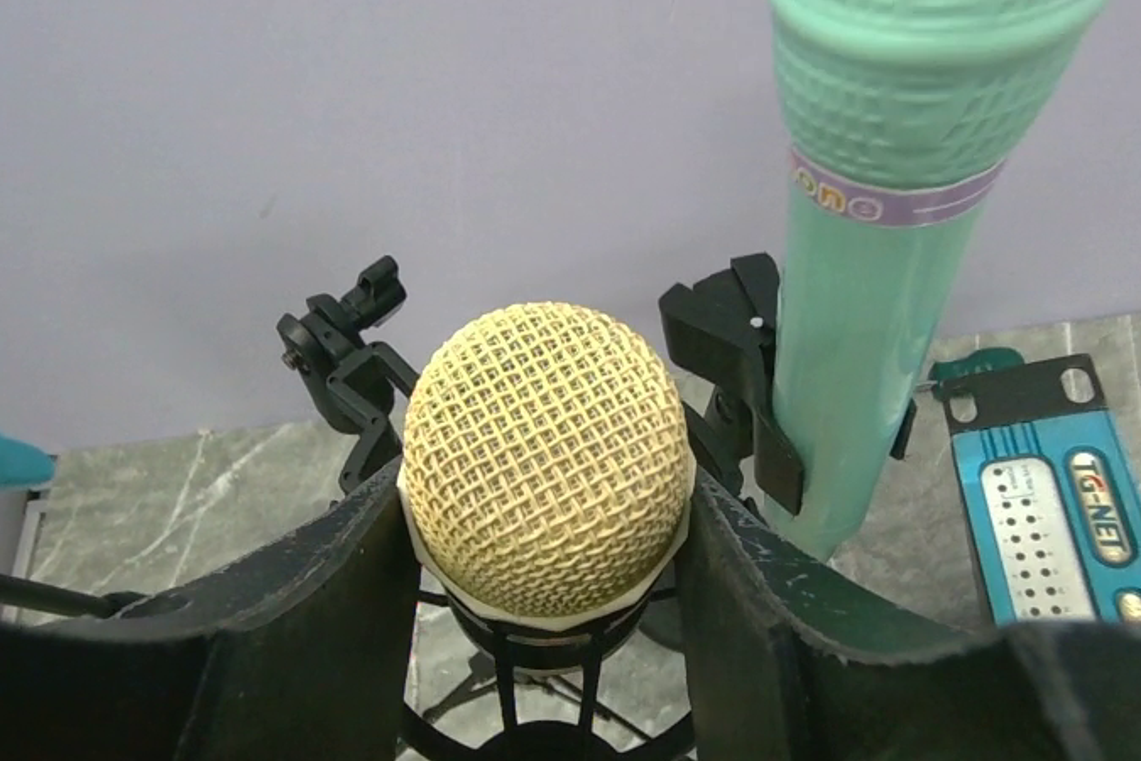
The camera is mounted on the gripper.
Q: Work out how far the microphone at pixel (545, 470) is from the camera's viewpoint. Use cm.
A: 11.4 cm or so.
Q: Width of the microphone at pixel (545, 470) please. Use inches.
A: About 1.9 in.
